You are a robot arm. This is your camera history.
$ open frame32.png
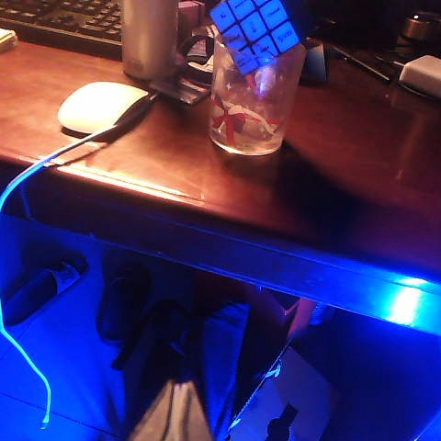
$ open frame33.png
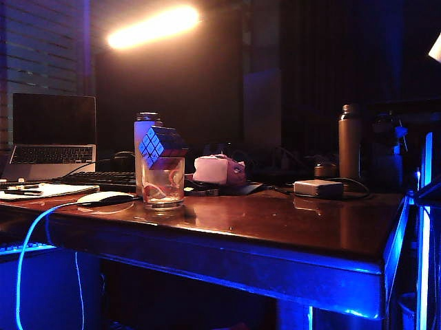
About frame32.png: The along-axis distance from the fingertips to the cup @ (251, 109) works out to 0.301 m.
